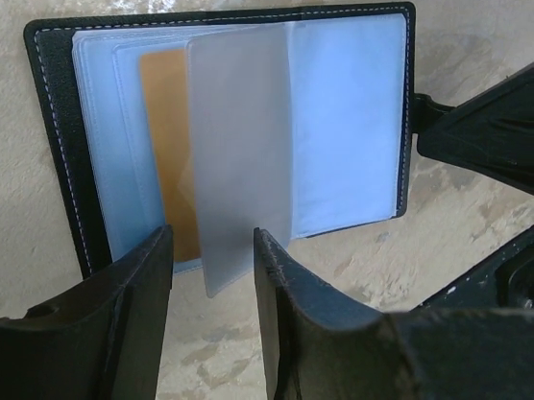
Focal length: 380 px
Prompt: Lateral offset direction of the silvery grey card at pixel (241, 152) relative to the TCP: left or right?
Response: right

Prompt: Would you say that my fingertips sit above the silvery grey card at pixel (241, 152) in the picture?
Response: no

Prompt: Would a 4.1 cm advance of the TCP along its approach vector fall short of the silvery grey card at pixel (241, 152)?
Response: no

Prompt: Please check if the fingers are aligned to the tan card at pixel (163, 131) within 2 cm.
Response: no

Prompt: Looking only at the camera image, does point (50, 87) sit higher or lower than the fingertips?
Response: higher

